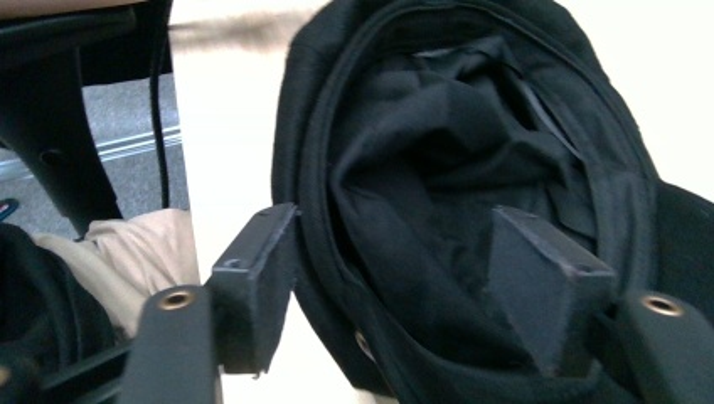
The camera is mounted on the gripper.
If you measured from the camera, would point [553, 91] or point [399, 246] be closer?
Answer:
point [399, 246]
farther from camera: point [337, 61] than the cap near [470, 169]? True or false?
Answer:
false
What distance separates point [453, 152] from the camera (centimeters)? Leave out the unit.
Answer:
20.0
farther from camera: point [197, 327] than point [334, 36]? True or false?
Answer:
false
quick q: point [159, 312] under 3 centimeters from the cam? True or false?
Answer:
false
